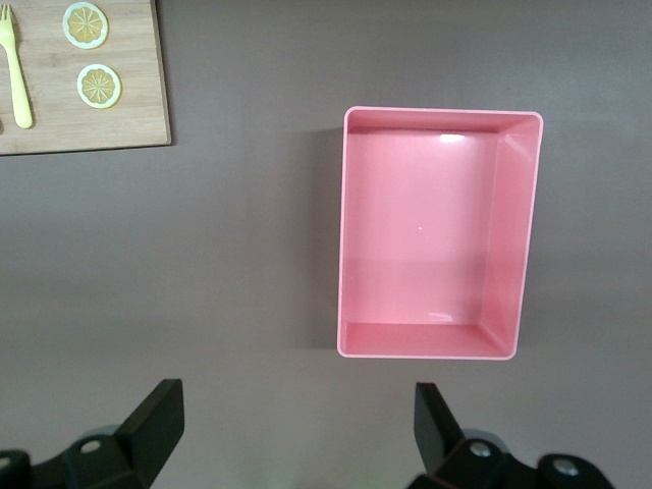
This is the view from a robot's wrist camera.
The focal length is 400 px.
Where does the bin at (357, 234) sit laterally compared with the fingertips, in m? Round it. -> Approximately 0.06 meters right.
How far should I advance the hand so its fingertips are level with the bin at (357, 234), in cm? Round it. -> 44 centimeters.
